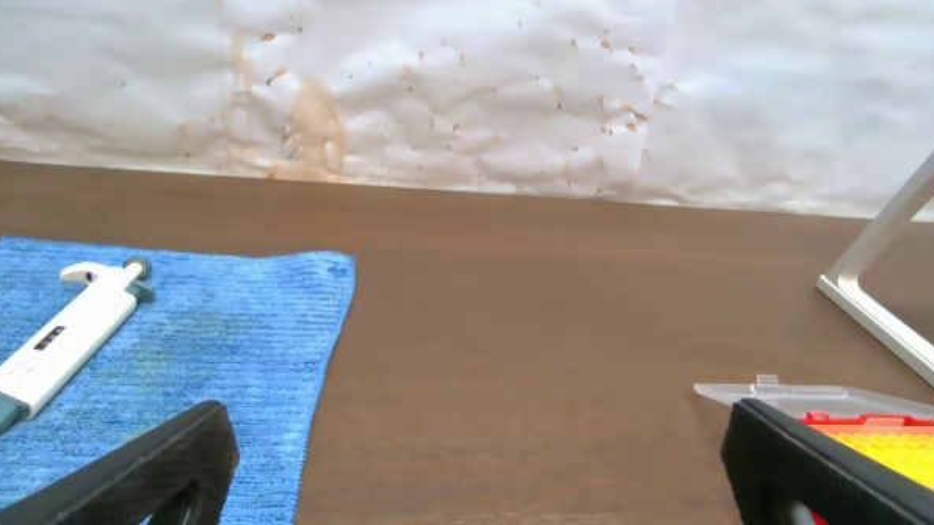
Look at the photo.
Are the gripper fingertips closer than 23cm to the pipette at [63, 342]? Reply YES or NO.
NO
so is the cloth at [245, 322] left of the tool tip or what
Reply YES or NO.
YES
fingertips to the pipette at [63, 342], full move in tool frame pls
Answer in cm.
25.8cm to the left, 11.6cm down, 16.2cm forward
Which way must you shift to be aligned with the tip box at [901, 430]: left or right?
Right
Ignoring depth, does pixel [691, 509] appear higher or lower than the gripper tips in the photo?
Lower
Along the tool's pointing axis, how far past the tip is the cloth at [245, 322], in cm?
About 22.5cm
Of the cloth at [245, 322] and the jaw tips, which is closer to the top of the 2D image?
The cloth at [245, 322]
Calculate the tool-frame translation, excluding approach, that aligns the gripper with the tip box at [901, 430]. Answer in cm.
21.7cm to the right, 12.8cm down
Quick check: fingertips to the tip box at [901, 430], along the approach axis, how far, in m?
About 0.134m
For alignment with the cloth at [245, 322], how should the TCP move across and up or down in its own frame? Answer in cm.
17.7cm to the left, 14.2cm down
